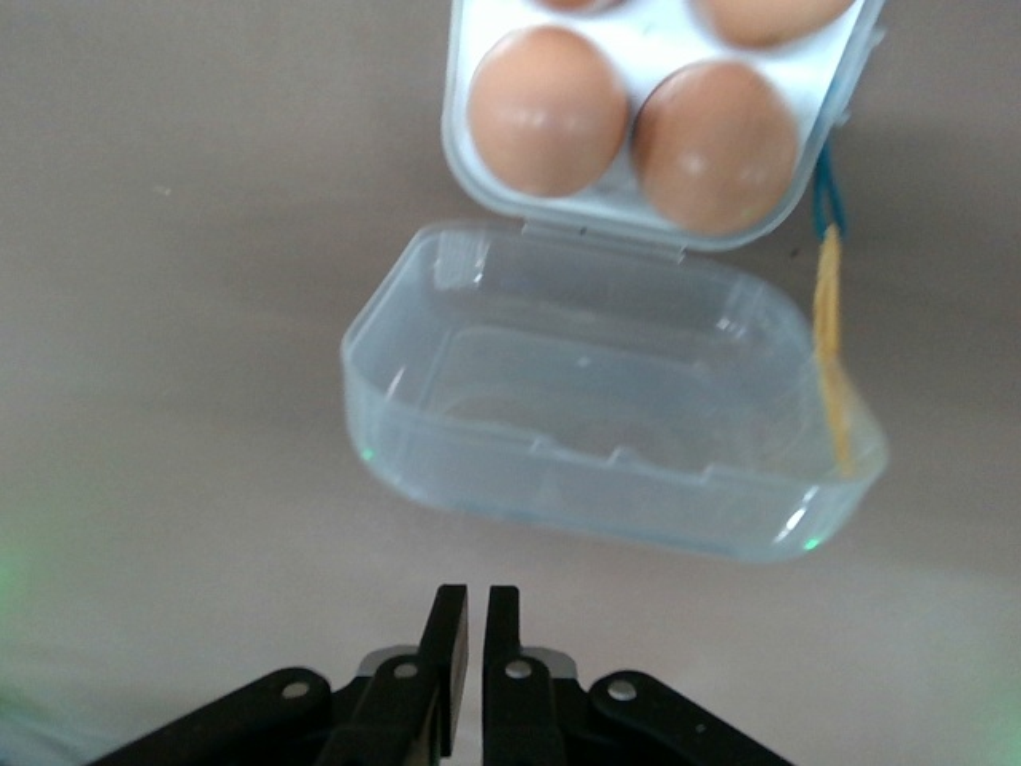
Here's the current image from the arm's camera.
Ignore everything else; how wide is the egg near (547,99)?
[A] 4.3 cm
[B] 2.7 cm
[A]
Find the depth of the egg near (547,99).
[A] 7.7 cm
[B] 15.6 cm
[C] 3.8 cm
[B]
